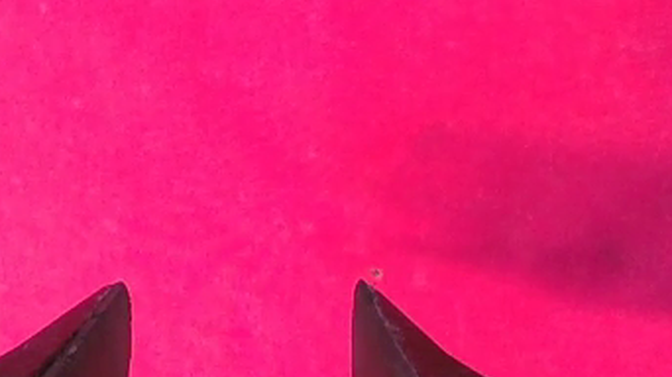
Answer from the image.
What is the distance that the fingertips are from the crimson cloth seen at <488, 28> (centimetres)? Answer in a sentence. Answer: The distance from the fingertips to the crimson cloth seen at <488, 28> is 8.1 cm.
